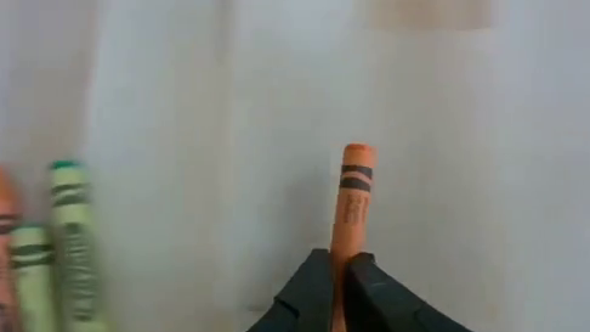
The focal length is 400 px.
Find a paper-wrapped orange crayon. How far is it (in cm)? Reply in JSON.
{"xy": [357, 167], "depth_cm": 10.3}
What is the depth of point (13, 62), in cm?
13.5
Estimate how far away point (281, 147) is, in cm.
12.5
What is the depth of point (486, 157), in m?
0.122
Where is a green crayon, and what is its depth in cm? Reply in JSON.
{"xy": [32, 243], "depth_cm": 11.7}
